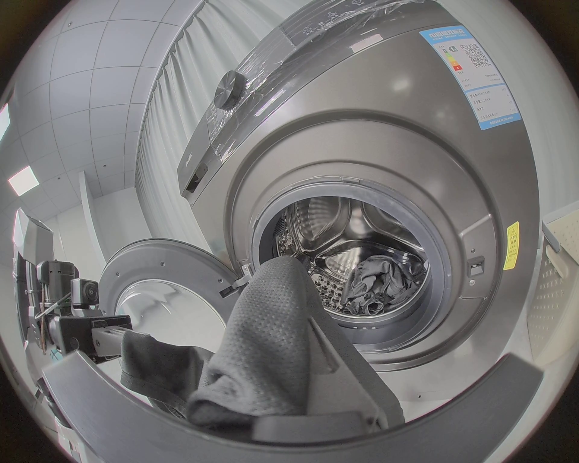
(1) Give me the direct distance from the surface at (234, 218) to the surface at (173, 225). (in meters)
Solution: 1.957 m
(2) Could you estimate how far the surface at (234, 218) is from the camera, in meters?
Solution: 0.288 m
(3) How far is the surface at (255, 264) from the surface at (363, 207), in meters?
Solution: 0.320 m
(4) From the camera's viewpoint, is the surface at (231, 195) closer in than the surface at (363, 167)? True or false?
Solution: false
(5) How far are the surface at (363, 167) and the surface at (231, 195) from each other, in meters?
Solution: 0.212 m
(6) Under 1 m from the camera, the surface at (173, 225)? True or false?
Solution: false
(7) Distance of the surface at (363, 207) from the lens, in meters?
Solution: 0.411 m
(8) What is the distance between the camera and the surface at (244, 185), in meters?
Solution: 0.241 m
